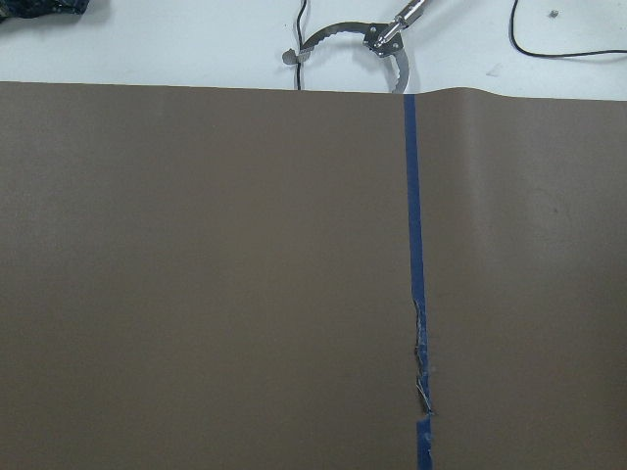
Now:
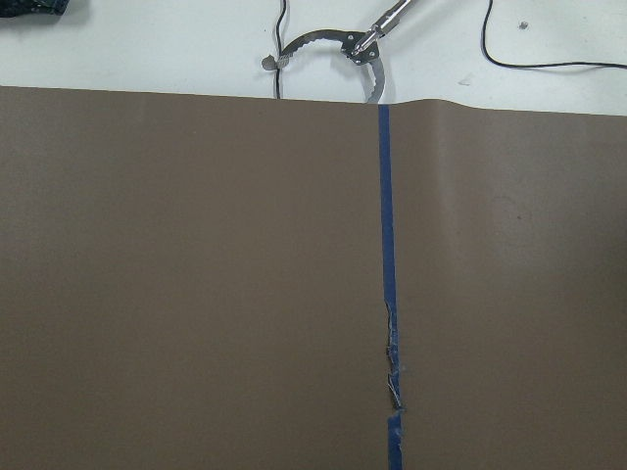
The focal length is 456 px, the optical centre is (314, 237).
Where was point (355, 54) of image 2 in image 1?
[378, 46]
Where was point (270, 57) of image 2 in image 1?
[291, 51]
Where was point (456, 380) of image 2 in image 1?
[489, 382]
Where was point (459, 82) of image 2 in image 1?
[487, 73]
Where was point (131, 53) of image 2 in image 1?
[151, 50]
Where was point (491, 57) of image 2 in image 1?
[520, 47]
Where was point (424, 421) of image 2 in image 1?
[456, 426]
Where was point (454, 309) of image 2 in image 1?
[486, 307]
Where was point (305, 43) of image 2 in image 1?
[326, 36]
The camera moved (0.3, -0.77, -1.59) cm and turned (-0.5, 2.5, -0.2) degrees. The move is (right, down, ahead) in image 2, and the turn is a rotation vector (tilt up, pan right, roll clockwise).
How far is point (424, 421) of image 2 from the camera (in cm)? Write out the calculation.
Same point in image 1: (456, 426)
Lens distortion: small
Corrected for the turn = (456, 426) rotated by (0.5, -2.5, 0.2) degrees = (433, 419)
Parallax in x = 433 - 424 = 9 px, too small to triangulate
Depth ≈ 34.9 cm
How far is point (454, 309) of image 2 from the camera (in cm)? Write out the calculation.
Same point in image 1: (486, 307)
Lens distortion: small
Corrected for the turn = (486, 307) rotated by (0.5, -2.5, 0.2) degrees = (463, 302)
Parallax in x = 463 - 454 = 9 px, too small to triangulate
Depth ≈ 38.0 cm
